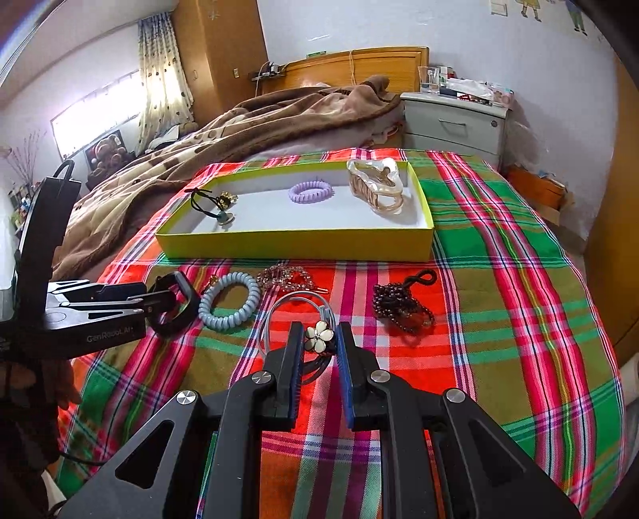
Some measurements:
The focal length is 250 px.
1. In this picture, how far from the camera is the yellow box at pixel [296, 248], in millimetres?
200 millimetres.
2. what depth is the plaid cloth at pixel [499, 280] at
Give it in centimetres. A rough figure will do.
16 centimetres.
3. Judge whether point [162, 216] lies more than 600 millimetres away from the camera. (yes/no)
No.
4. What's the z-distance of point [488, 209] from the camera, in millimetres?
226 millimetres.
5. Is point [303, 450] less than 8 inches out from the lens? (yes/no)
Yes.
